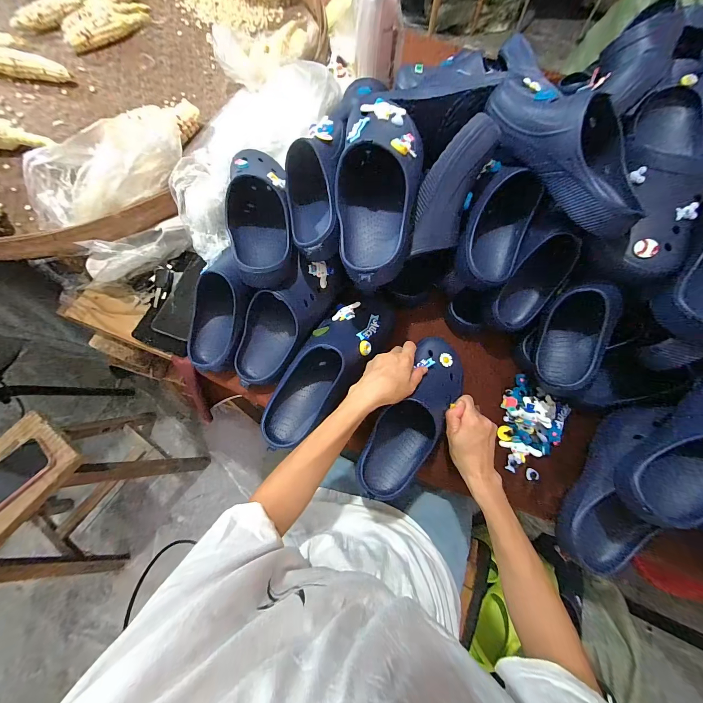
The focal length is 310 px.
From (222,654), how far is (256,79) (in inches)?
38.11

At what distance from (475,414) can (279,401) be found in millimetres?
312

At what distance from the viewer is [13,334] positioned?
725mm

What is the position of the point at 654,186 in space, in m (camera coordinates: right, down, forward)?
(0.413, -0.225, 0.417)

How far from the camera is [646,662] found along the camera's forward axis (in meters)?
0.96

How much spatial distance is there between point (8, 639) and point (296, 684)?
5.137 ft

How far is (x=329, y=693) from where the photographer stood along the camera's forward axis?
196 mm

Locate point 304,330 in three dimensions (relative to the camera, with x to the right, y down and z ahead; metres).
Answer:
(-0.078, -0.035, 0.509)

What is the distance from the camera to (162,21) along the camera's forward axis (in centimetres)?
84.9

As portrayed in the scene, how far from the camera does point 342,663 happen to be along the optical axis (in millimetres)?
227

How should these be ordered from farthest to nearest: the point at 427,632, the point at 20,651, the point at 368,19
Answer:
the point at 20,651 → the point at 368,19 → the point at 427,632

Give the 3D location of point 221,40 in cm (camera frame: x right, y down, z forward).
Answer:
(-28.7, -69.0, 68.0)

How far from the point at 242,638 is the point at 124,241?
61.7cm

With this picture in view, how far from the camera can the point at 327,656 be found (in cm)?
23.3

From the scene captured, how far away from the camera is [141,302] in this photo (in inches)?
23.60

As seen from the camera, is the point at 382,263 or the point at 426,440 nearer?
the point at 382,263

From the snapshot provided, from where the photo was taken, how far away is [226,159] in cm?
53.8

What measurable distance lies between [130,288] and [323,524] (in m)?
0.58

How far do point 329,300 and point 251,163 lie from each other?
26.3cm

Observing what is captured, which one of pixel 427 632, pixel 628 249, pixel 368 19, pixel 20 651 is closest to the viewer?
pixel 427 632

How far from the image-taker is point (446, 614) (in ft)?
1.56

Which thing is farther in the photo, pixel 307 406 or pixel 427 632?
pixel 307 406
